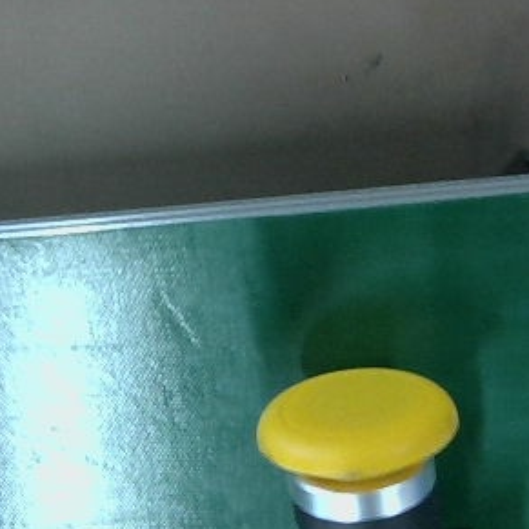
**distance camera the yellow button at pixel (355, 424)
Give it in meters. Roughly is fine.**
0.17

